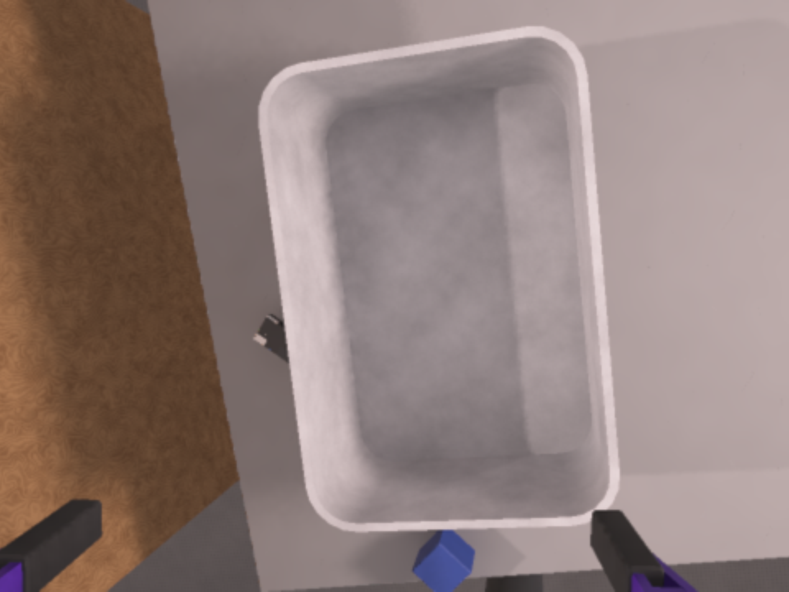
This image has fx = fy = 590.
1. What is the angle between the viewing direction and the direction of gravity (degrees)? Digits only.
14
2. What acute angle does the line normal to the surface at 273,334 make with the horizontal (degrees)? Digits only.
89
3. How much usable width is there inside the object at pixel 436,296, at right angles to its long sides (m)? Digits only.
0.24
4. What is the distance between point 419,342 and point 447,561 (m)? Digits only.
0.22
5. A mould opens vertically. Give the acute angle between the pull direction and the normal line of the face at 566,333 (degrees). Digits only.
0
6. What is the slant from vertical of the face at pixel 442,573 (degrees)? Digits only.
90
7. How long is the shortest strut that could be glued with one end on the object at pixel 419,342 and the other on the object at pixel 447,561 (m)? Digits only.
0.06
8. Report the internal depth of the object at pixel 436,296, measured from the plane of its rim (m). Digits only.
0.13
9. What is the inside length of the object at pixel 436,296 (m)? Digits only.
0.36
